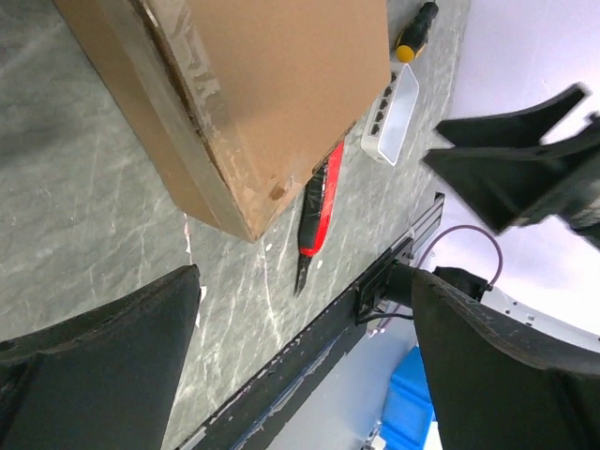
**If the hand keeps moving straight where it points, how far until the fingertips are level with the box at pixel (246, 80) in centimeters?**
9.0

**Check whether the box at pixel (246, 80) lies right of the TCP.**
No.

